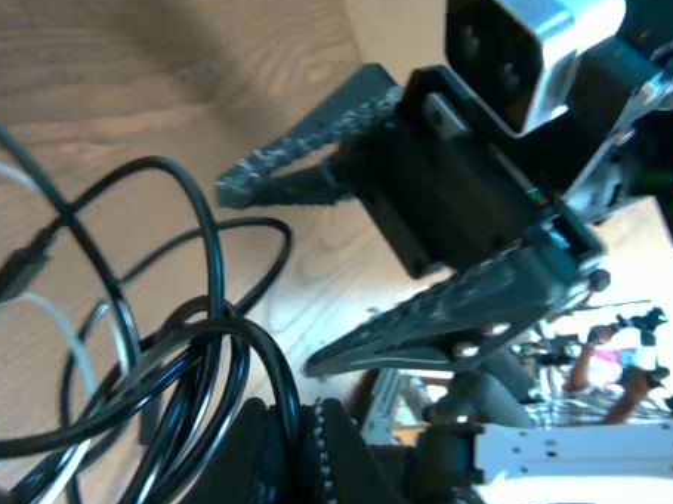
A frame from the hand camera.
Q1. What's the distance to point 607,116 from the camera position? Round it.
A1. 13 centimetres

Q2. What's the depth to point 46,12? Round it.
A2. 31 centimetres

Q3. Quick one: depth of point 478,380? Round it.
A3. 198 centimetres

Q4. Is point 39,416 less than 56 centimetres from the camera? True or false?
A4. true

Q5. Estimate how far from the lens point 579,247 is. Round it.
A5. 17 centimetres

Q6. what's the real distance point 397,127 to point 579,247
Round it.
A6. 8 centimetres

